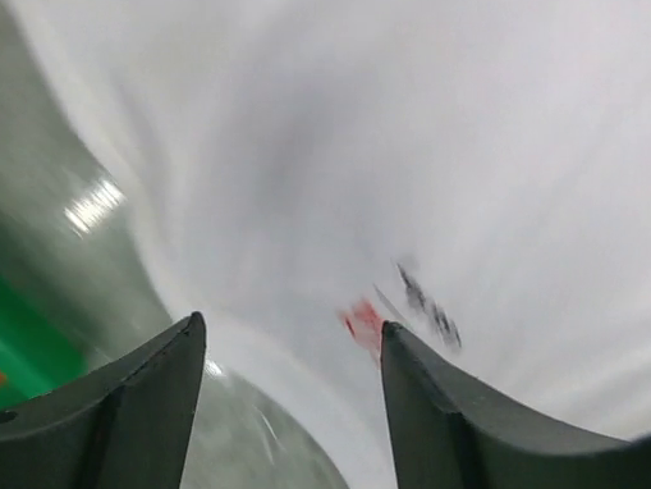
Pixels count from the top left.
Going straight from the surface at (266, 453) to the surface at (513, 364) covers 16.0cm.
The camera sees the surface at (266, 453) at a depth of 29.1cm.
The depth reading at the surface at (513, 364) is 30.8cm.
